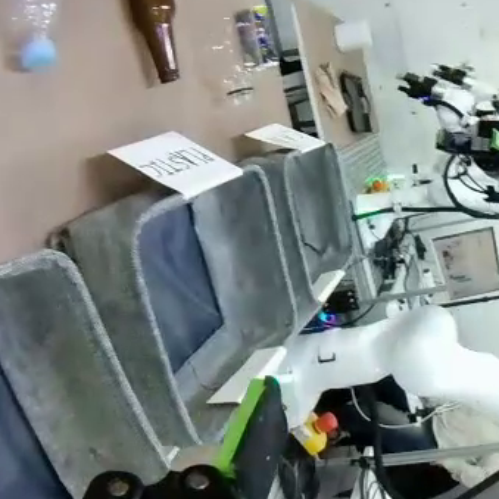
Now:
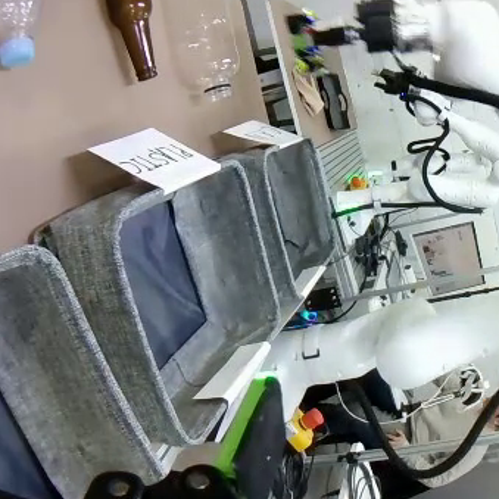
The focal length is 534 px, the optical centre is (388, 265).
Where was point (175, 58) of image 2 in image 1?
[199, 60]
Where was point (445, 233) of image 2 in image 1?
[464, 237]
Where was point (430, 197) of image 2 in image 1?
[450, 202]
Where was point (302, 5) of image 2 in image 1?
[327, 7]
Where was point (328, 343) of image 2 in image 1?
[345, 347]
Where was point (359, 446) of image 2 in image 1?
[371, 451]
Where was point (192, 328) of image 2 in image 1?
[208, 332]
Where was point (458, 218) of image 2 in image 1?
[478, 223]
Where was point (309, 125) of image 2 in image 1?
[331, 128]
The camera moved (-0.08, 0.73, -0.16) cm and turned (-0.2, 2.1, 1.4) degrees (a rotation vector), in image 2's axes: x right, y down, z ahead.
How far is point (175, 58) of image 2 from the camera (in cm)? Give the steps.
In image 1: (199, 60)
Lens distortion: too large to triangulate
Depth by eye ≈ 68.7 cm
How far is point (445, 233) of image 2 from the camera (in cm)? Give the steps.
In image 1: (464, 237)
Lens distortion: small
Corrected for the turn = (464, 237) rotated by (0.2, -2.1, -1.4) degrees = (443, 234)
Parallax in x = 443 - 445 = -2 px, too small to triangulate
Depth by eye ≈ 295.6 cm
